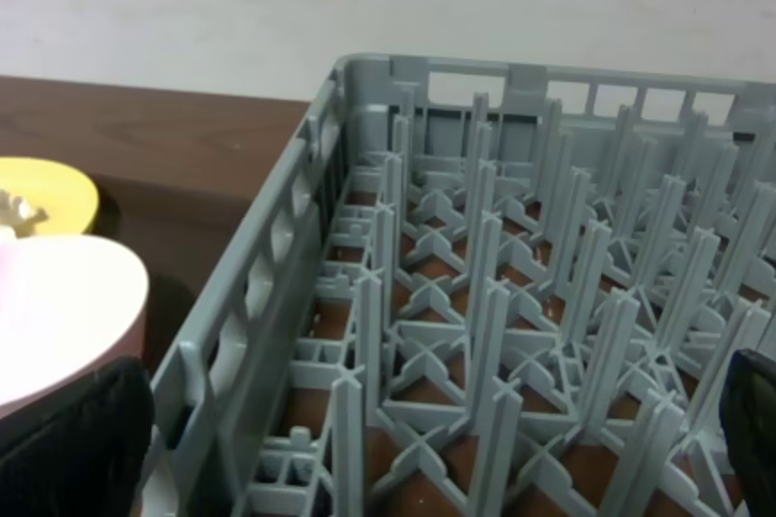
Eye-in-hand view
Prompt: Is the pink bowl at pixel (20, 318) on the left or right of the gripper as seen in the photo?
Response: Left.

Prompt: In this picture, how far from the camera is the pink bowl at pixel (20, 318) in mm? Roughly is fine.
Response: 303 millimetres.

